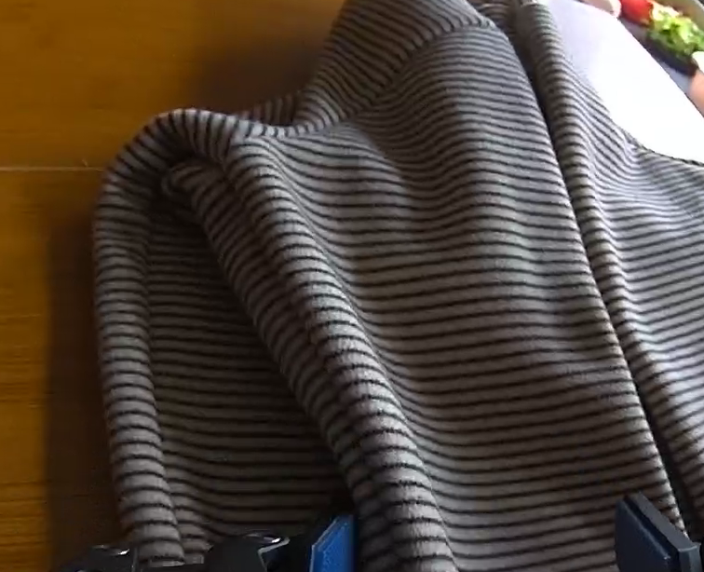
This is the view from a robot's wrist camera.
Checking the point at (x=649, y=529) against the rumpled striped garment at pixel (x=454, y=304), the one with less depth is the point at (x=649, y=529).
The camera is separated from the point at (x=120, y=74) by 26cm.
Looking at the point at (x=325, y=417) and the point at (x=432, y=124), what sits nearer the lens is the point at (x=325, y=417).
Going straight from the point at (x=120, y=74) to the rumpled striped garment at pixel (x=454, y=304) covers 18cm.
In this image, the depth of the point at (x=331, y=395) is roughly 14cm.
The distance from the point at (x=325, y=417) to the point at (x=67, y=320) is 8cm.
Along the camera's viewing axis, the point at (x=120, y=259) is 18cm out.
The straight-line distance between the point at (x=331, y=395) and the point at (x=649, y=529) is 7cm.
